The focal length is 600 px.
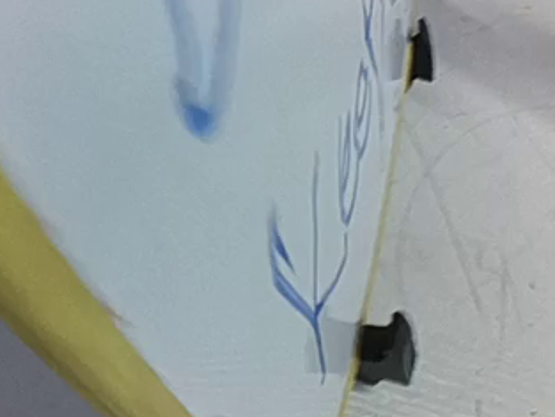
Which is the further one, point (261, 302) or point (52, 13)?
point (261, 302)

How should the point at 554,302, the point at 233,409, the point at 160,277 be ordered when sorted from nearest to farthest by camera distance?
the point at 160,277 < the point at 233,409 < the point at 554,302

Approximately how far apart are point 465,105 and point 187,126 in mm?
283

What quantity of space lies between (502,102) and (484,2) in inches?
4.27

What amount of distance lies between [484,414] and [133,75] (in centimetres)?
21.1

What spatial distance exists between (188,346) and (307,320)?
0.06 m

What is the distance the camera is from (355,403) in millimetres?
201

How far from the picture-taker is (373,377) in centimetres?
19.3

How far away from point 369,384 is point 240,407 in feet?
0.40

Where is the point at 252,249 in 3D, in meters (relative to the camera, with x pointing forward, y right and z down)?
(0.089, -0.004, 0.006)

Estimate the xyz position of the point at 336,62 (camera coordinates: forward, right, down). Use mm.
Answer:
(136, 14, -33)

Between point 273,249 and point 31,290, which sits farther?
point 273,249

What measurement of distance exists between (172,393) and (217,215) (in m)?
0.02

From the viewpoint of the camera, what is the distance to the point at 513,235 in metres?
0.28

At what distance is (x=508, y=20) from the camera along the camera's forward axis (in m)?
0.40

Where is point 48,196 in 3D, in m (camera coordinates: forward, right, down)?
(0.044, -0.018, -0.001)

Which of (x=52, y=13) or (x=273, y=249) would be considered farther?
(x=273, y=249)

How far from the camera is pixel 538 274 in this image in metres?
0.27

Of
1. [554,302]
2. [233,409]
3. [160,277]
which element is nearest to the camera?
[160,277]

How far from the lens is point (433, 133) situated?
0.967 ft

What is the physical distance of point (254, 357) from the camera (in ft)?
0.30

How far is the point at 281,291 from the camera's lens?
105mm

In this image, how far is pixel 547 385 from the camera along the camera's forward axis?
23.7 cm
